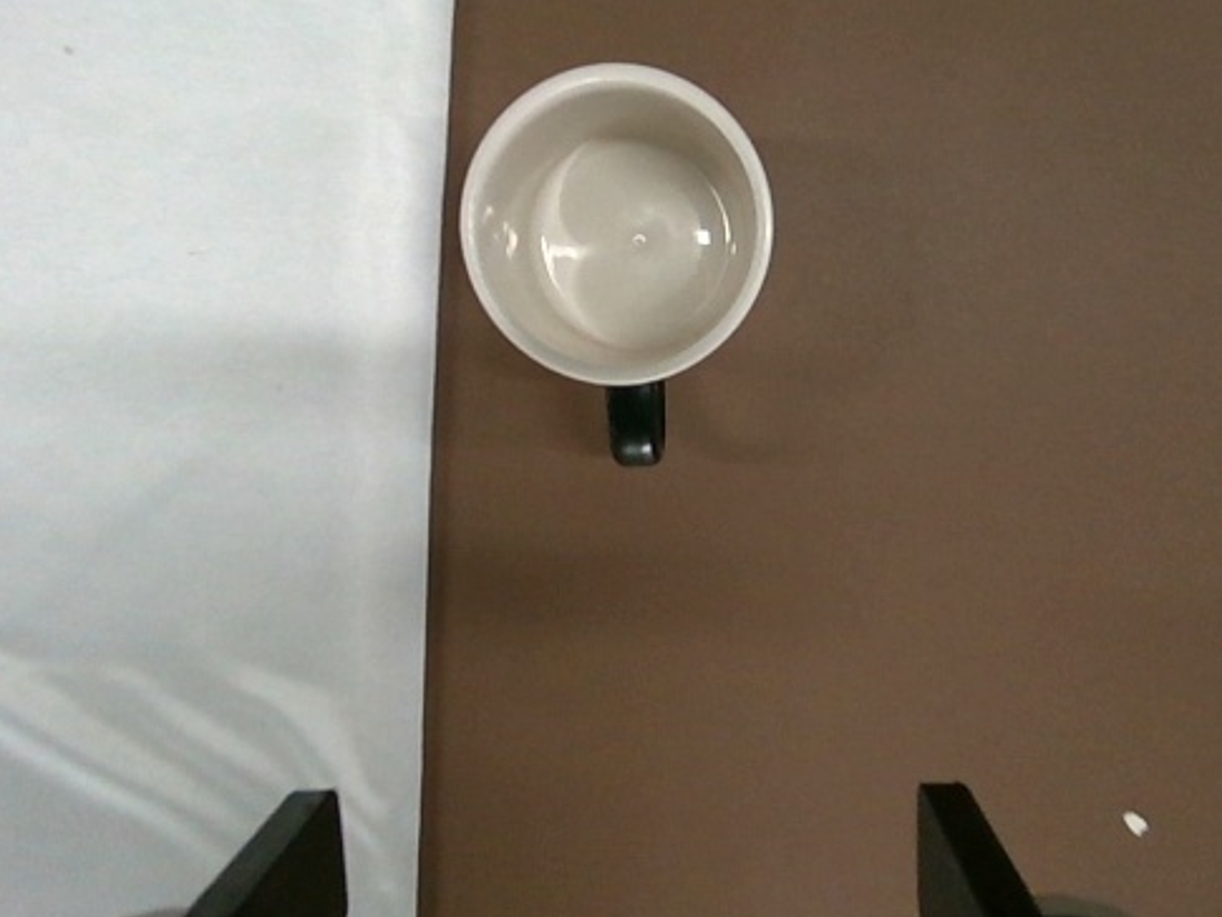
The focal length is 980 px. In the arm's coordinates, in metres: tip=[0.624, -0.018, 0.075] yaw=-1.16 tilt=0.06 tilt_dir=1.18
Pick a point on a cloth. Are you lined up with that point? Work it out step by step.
Cloth: pixel (139, 338)
Where the gripper would land: (689, 553)
Offset right in the image ≈ -0.205 m
Offset up in the image ≈ 0.087 m
Image right, in the arm's axes = (cos(yaw), sin(yaw)) = (cos(-1.16), sin(-1.16)) = (0.399, -0.917)
Image up, in the arm's axes = (-sin(yaw), cos(yaw)) = (0.917, 0.399)
Move = offset right * image right + offset up * image up = -0.205 * (0.399, -0.917) + 0.087 * (0.917, 0.399) = (-0.002, 0.223) m
Goal = tip + move = (0.624, -0.018) + (-0.002, 0.223) = (0.622, 0.205) m
Distance to move = sqrt((-0.002)^2 + 0.223^2) = 0.223 m
Lined up (within 0.02 m)? 0.223 >= 0.02, so no
